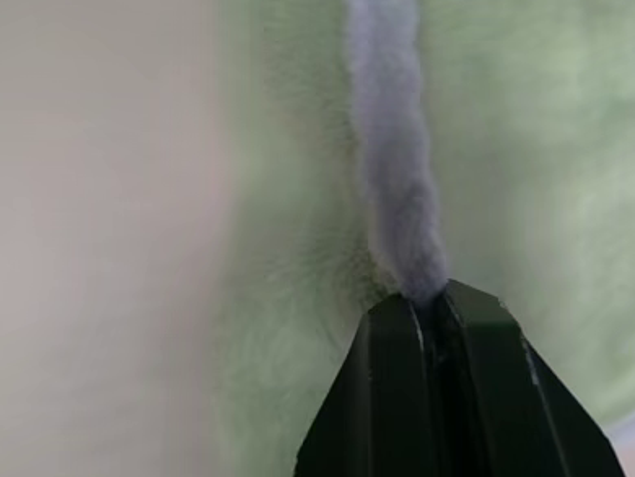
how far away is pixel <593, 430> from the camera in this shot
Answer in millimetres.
64 mm
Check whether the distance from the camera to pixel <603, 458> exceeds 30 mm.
yes
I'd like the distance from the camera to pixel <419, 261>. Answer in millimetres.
87 mm
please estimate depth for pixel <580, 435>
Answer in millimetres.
63 mm
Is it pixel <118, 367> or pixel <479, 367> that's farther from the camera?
pixel <118, 367>
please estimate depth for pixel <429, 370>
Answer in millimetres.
76 mm
